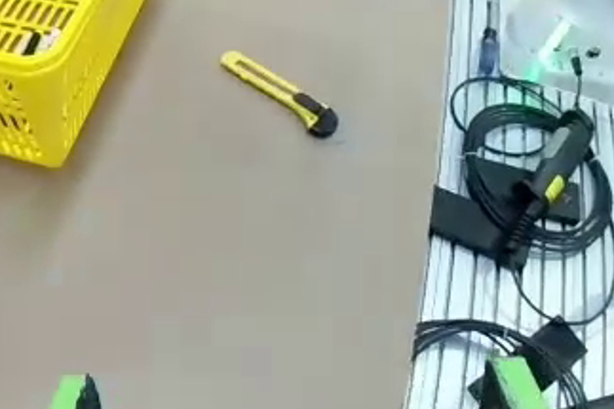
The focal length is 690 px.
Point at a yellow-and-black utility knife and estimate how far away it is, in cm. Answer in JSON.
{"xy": [320, 120], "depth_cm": 68.7}
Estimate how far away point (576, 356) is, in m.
0.72
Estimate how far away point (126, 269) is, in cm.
58.7
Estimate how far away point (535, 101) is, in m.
0.96
